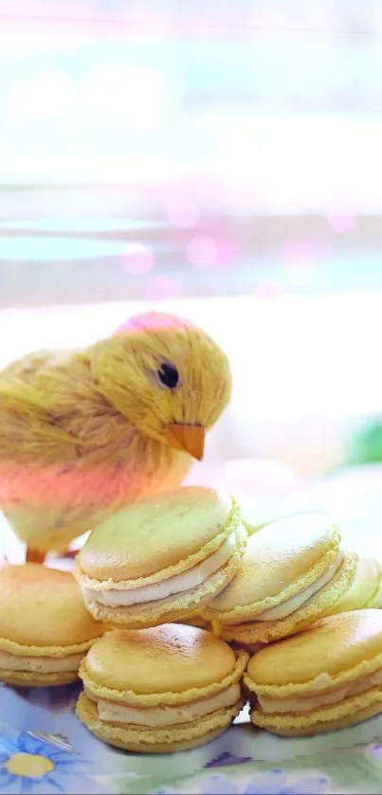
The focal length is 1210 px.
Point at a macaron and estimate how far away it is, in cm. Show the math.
Pixel: (159, 688)
Endpoints: (80, 695), (241, 678)
Size in pixels = sqrt((241 - 80)^2 + (695 - 678)^2) = 162 px
True size ≈ 4.3 cm
Distance = focal length * true size / size in pixels = 1210 * 4.3 / 162 = 32.1 cm
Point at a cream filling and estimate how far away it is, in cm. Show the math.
Pixel: (168, 584)
Endpoints: (92, 601), (234, 551)
Size in pixels = sqrt((234 - 92)^2 + (601 - 551)^2) = 151 px
True size ≈ 4.0 cm
Distance = focal length * true size / size in pixels = 1210 * 4.0 / 151 = 32.1 cm
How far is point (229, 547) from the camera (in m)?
0.33
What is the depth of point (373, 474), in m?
0.41
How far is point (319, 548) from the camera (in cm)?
32.9
